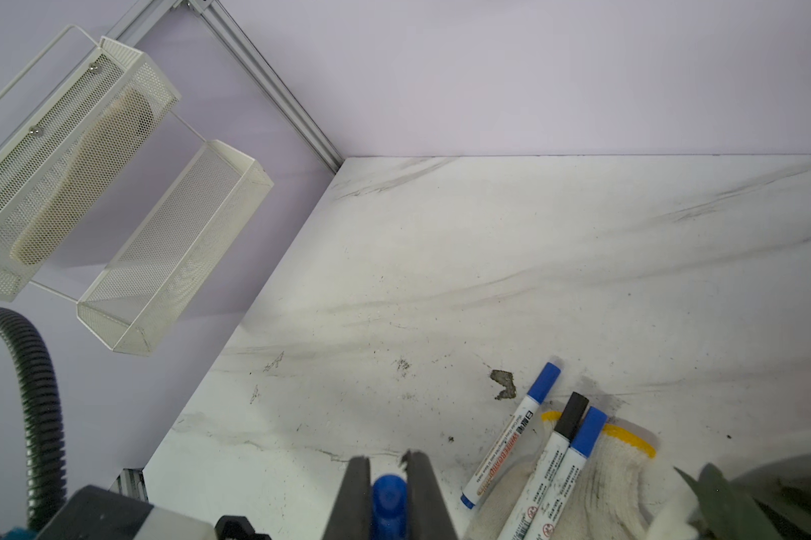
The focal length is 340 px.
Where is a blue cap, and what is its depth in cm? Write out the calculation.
Location: (584, 440)
Edge pixels: (579, 452), (600, 410)
Size in pixels = √((600 - 579)² + (452 - 410)²) = 47 px
True size ≈ 3.4 cm
Distance from the camera = focal length · true size / size in pixels = 340 · 3.4 / 47 = 24.6 cm
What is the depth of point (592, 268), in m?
0.335
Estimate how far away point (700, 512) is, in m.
0.128
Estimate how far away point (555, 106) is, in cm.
37.4
